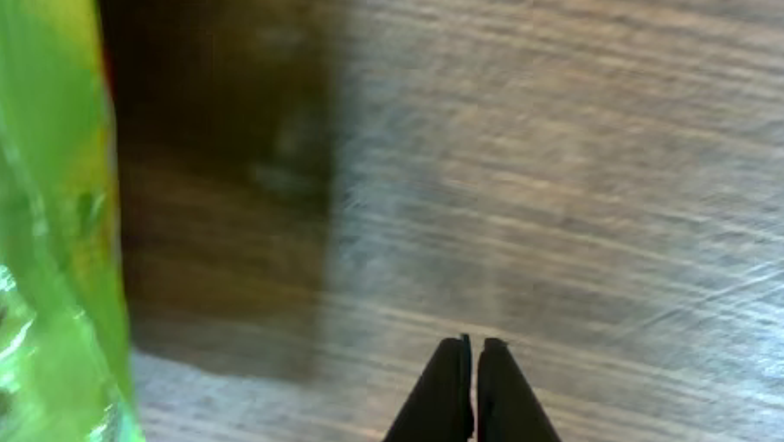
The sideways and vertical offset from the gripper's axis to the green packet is 6.9 cm left and 1.3 cm up.
